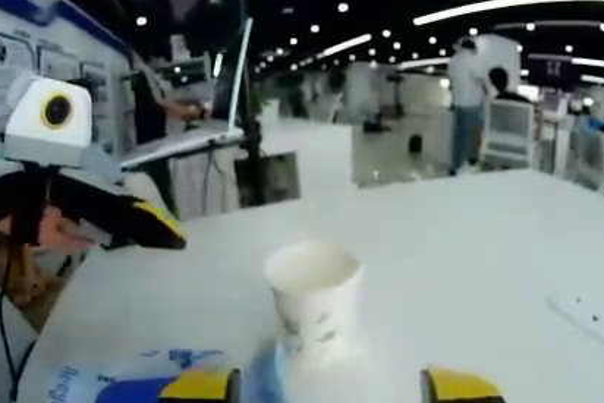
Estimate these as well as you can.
Query: If a robot used the thin white strip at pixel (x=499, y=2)'s position as its estimate of where the paper cup is, which way would that estimate be off in the image, left or right?
Result: Right.
Query: At a constant speed, which of the paper cup or the thin white strip would the camera reach sooner if heading straight for it?
Result: The paper cup.
Query: Suppose I flip the picture like a mirror. Where does the thin white strip land relative to the paper cup: right or left?
Result: Left.
Query: If the paper cup were picked up and set down right beside the thin white strip, would it have moved mostly toward the camera or away from the camera?
Result: Away from the camera.
